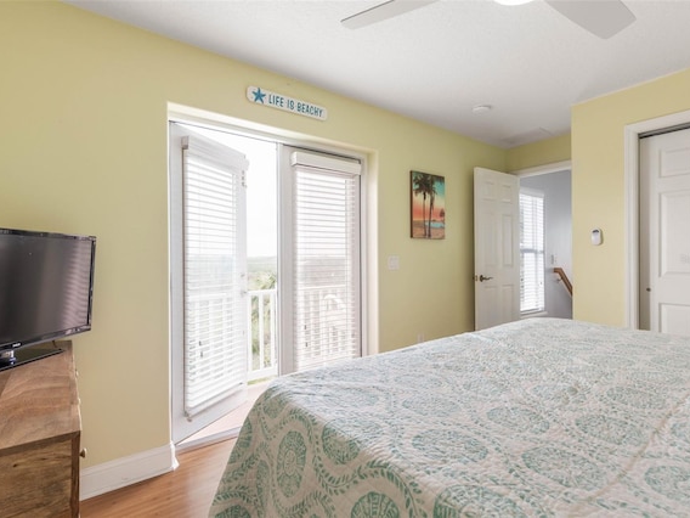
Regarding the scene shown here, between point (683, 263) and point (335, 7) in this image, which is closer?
point (335, 7)

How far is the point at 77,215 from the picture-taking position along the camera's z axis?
5.83ft

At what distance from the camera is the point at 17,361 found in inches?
51.6

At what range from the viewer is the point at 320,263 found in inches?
115

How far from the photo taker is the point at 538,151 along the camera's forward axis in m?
4.01

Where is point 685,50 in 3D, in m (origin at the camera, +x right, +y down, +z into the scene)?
(2.09, -1.28, 2.30)

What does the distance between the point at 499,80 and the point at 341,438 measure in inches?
106

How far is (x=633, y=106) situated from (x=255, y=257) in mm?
3142

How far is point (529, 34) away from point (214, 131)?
6.61ft

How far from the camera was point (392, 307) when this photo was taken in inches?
127

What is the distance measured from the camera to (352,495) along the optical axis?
75 cm

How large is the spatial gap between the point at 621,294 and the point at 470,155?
6.32ft

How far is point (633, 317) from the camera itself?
2.79 meters

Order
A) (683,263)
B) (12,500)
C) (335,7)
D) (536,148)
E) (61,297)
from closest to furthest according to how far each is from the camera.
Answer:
(12,500)
(61,297)
(335,7)
(683,263)
(536,148)

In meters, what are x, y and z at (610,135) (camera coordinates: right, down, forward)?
(2.05, -0.95, 2.89)

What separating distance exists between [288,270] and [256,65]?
1.40 m

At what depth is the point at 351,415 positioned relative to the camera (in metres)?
0.92

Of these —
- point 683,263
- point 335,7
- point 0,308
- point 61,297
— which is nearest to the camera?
point 0,308

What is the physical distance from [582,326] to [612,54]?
1.71m

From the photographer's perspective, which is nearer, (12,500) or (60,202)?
(12,500)

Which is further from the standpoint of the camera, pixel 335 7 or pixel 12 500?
pixel 335 7

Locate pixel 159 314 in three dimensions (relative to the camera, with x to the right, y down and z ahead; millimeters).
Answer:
(-1042, 311, 2025)

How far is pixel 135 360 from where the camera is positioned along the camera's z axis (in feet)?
6.38
